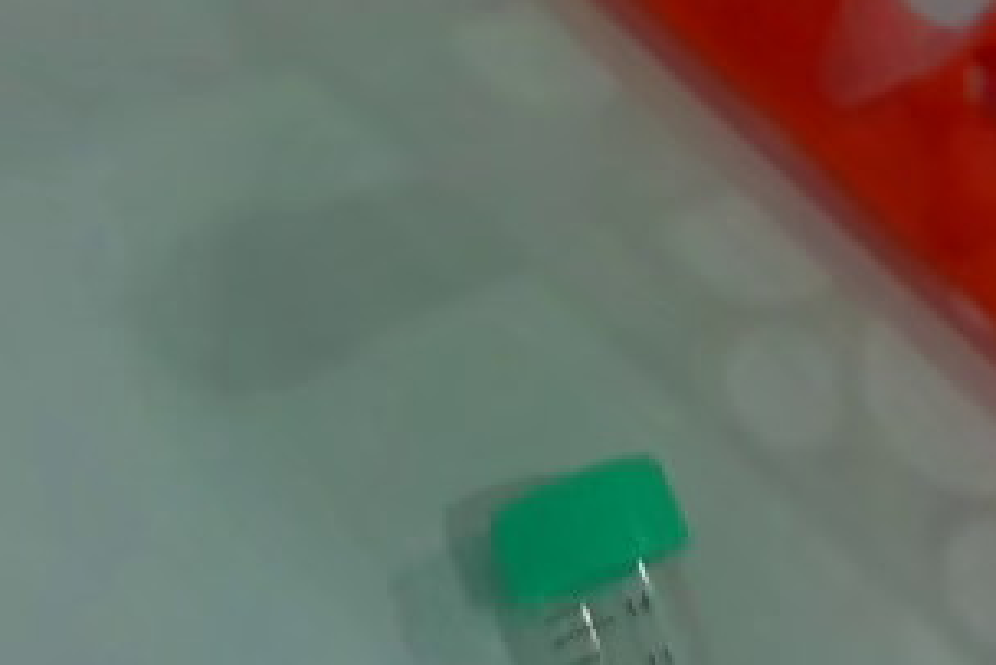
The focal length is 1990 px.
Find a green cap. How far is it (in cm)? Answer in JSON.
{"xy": [581, 529], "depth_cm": 21.5}
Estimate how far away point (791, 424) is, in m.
0.25
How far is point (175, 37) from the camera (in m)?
0.24
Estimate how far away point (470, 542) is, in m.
0.23
